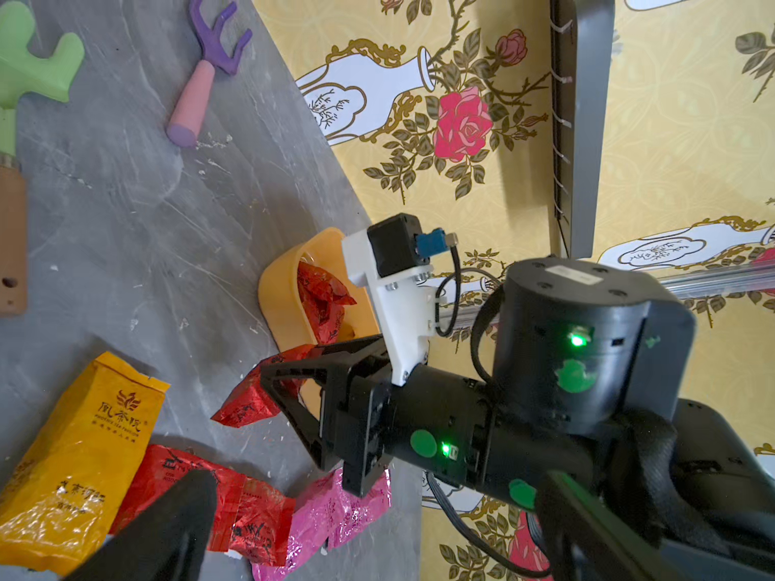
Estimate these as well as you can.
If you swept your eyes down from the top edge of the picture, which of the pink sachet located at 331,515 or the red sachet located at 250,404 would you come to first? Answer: The red sachet
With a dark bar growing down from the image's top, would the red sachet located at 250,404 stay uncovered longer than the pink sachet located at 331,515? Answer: No
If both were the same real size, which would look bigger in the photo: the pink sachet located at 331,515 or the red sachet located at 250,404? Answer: The red sachet
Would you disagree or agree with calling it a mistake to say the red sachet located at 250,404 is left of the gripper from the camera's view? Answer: Disagree
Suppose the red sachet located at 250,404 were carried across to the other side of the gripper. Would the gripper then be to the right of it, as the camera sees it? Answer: No
